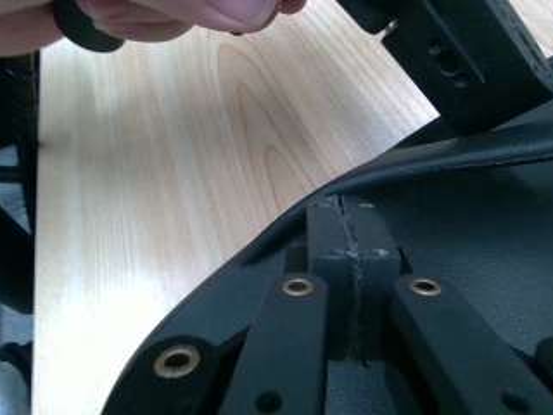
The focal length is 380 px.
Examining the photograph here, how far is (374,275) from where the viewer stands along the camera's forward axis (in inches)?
2.96

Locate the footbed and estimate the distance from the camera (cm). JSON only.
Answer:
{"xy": [548, 260], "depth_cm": 9.2}

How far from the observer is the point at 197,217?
16.9 centimetres

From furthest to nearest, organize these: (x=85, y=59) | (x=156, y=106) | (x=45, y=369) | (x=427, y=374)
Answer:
(x=85, y=59), (x=156, y=106), (x=45, y=369), (x=427, y=374)

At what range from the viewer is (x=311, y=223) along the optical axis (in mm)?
91

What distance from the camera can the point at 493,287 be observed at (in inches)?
3.69

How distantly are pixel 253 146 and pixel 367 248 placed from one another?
11.1 centimetres

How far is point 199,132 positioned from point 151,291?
82 millimetres

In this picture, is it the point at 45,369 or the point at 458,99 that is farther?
the point at 45,369

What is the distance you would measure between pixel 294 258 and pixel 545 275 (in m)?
0.07

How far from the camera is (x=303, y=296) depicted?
6.7 centimetres

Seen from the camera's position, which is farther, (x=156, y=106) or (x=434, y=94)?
(x=156, y=106)

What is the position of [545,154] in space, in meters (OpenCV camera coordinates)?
(0.055, -0.011, 0.073)

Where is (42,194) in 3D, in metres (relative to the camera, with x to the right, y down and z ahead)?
(-0.125, -0.007, 0.213)

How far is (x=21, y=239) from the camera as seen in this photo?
0.33 m

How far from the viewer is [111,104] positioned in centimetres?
23.2

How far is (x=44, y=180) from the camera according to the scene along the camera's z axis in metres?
0.22

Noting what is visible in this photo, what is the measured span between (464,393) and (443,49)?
73 millimetres
